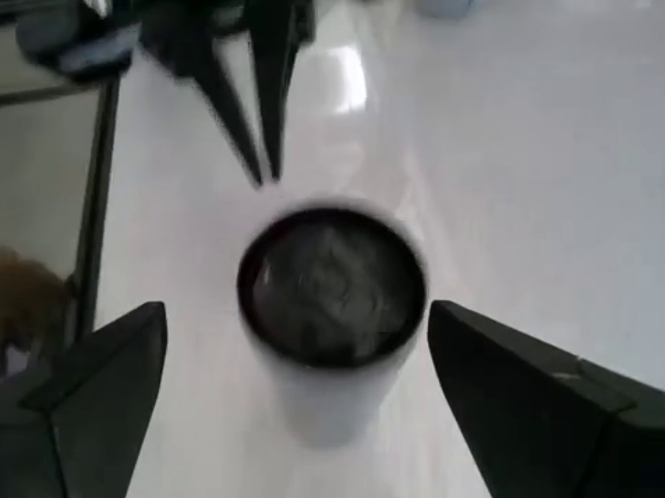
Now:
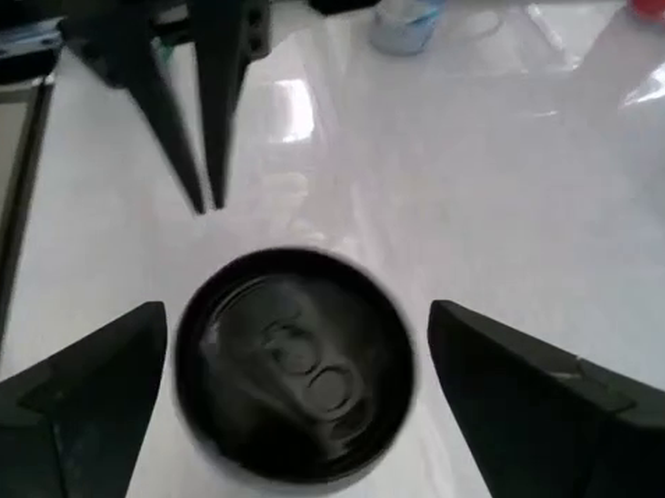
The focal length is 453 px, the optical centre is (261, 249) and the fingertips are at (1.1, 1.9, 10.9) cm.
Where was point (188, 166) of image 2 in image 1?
[249, 149]
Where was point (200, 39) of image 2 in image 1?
[255, 38]
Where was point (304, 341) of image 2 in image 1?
[339, 275]
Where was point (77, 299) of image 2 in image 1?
[156, 261]
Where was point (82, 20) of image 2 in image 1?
[160, 33]
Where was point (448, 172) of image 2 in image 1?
[498, 129]
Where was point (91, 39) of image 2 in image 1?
[165, 43]
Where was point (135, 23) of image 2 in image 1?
[201, 32]
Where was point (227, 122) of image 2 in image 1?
[281, 109]
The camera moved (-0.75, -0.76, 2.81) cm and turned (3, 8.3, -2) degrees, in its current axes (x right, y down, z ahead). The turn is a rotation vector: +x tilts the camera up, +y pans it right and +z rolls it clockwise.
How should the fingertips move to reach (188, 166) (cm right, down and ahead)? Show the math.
In image 1: (249, 149)
Lens distortion: small
With the camera's turn undone = (249, 149) rotated by (-3, -8.3, 2) degrees = (186, 171)
Parallax in y = 171 - 166 = 5 px, too small to triangulate
Depth ~ 16.9 cm
Right of the camera = (x - centre x) * depth / focal length = (188 - 261) * 16.9 / 453 = -2.7 cm
Down from the camera = (y - centre y) * depth / focal length = (166 - 249) * 16.9 / 453 = -3.1 cm
Offset = (right, down, depth) - fingertips = (-2.7, -3.1, 16.9) - (1.1, 1.9, 10.9) = (-3.8, -5.0, 6.0) cm
If I closed now, would that point be between the fingertips? no
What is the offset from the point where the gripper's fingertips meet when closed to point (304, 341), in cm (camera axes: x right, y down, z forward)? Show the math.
In image 1: (339, 275)
Lens distortion: small
With the camera's turn undone = (339, 275) rotated by (-3, -8.3, 2) degrees = (271, 300)
Parallax in y = 300 - 341 = -41 px
Pixels from centre = 300 - 249 = 51 px
Depth = (focal length * move down - pixels from centre * move ahead) / parallax = (453 * (-0.76) - 51 * 2.81) / (-41) = (-344.28 - 143.31) / (-41) = -487.59 / (-41) = 11.9 cm
Right of the camera = (x - centre x) * depth / focal length = (304 - 261) * 11.9 / 453 = 1.1 cm
Down from the camera = (y - centre y) * depth / focal length = (341 - 249) * 11.9 / 453 = 2.4 cm
Offset = (right, down, depth) - fingertips = (1.1, 2.4, 11.9) - (1.1, 1.9, 10.9) = (0.0, 0.5, 1.0) cm
If I closed now, would that point be between the fingertips? maybe
